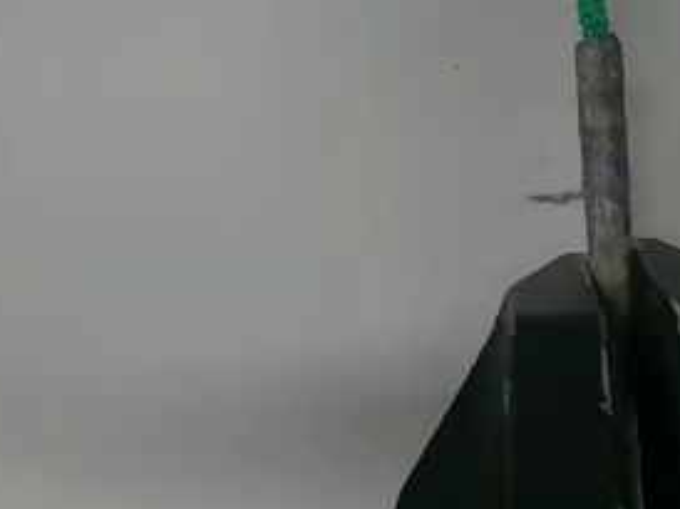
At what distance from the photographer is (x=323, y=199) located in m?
0.115

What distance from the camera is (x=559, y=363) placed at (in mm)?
72

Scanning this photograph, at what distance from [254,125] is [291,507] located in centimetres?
4.4

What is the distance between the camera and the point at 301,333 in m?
0.113

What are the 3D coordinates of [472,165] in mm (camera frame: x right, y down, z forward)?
(15, -10, 110)

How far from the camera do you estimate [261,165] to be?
0.118 m

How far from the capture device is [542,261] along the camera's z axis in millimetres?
105

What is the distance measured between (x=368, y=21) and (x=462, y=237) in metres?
0.029

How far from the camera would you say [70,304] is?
0.401ft

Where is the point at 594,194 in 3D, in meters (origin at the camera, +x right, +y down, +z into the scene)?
(0.027, -0.006, 0.101)

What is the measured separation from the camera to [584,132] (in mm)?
101

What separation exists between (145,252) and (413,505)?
60mm

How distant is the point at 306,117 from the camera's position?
0.117 metres

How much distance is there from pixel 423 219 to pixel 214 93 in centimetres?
3.1

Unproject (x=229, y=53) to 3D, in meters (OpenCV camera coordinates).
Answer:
(-0.013, -0.025, 0.122)

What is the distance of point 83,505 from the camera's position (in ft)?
0.386

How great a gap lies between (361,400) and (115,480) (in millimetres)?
30
